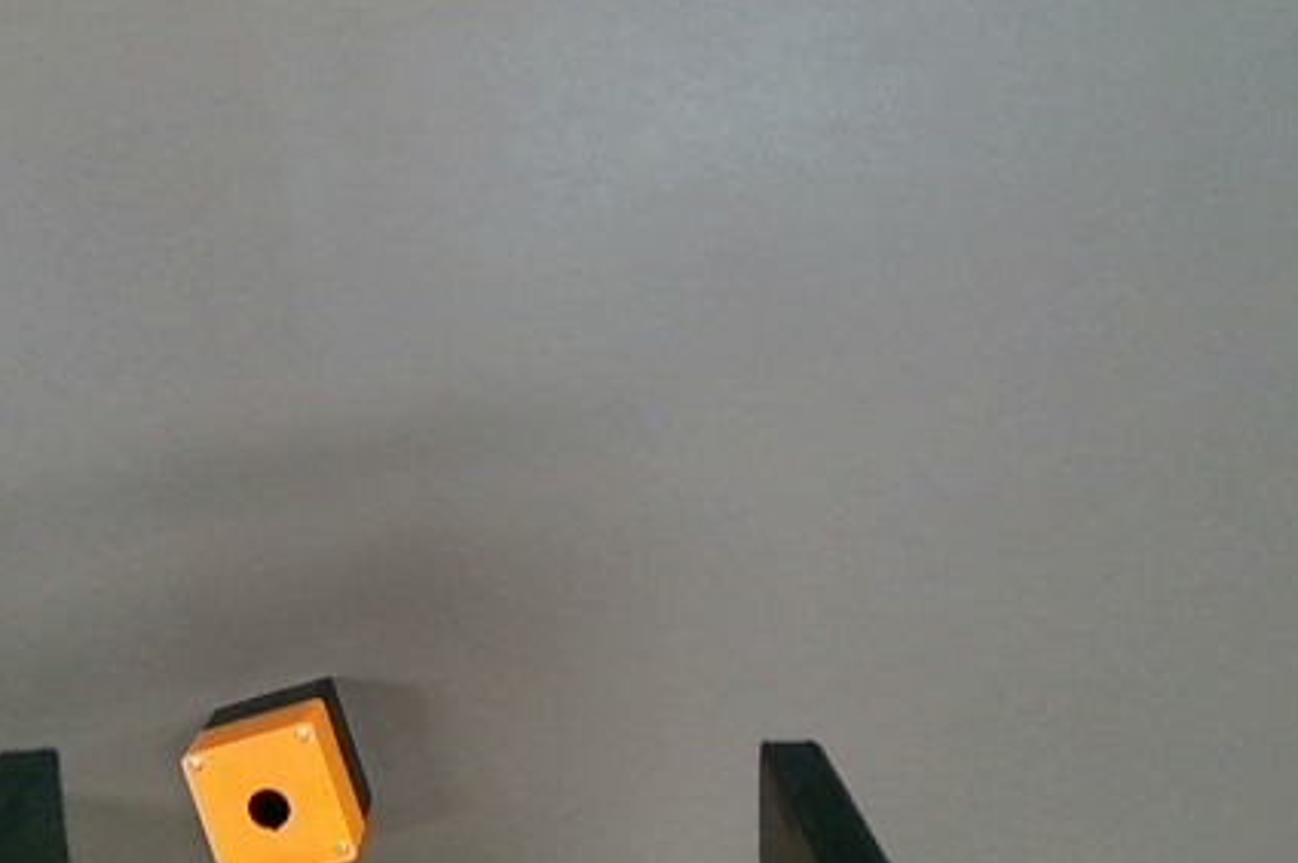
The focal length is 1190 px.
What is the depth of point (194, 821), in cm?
67.7
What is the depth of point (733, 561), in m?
0.647
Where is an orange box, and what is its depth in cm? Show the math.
Location: (277, 775)
Edges: (200, 814), (357, 761)
Size in the image = √((357 - 200)² + (814 - 761)²) = 166 px
True size ≈ 8.5 cm
Distance = focal length × true size / size in the image = 1190 × 8.5 / 166 = 60.9 cm
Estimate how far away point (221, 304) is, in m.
0.648
